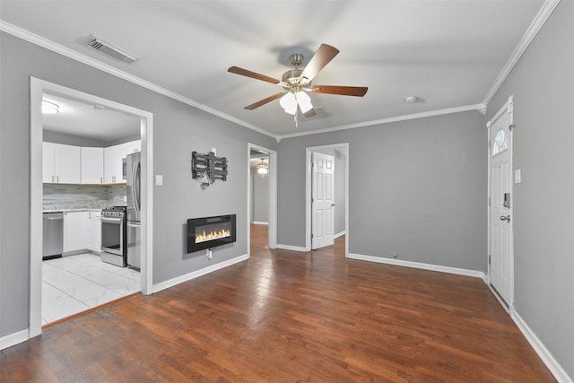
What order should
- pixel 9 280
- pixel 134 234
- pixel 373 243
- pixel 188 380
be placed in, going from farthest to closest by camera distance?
pixel 373 243 > pixel 134 234 > pixel 9 280 > pixel 188 380

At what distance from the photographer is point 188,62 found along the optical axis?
8.23ft

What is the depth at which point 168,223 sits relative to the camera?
10.7 feet

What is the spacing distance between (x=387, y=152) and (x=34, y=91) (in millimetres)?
4592

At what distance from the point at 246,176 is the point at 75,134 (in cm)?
391

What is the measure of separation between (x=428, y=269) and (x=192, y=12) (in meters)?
4.56

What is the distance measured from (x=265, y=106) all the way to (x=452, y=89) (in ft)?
8.27

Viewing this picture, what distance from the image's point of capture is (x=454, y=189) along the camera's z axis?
3830 mm

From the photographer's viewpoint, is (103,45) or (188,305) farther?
(188,305)

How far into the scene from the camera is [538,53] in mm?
1947

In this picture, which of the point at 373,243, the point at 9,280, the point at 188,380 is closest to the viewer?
the point at 188,380

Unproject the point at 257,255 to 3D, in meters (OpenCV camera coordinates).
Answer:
(-0.59, 1.30, 4.93)

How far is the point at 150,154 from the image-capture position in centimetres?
302

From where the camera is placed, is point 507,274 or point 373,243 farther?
point 373,243

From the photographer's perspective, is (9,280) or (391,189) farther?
(391,189)

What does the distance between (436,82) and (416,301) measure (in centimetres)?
262

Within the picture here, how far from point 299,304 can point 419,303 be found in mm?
1360

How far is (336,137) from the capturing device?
16.0 feet

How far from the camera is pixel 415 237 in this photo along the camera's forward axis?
4.12 meters

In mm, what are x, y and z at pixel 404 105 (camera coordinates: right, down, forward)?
(1791, -1307, 3680)

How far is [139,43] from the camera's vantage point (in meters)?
2.20

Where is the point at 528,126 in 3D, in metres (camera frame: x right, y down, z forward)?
(2.13, -0.58, 2.13)

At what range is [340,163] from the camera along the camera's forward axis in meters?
7.37
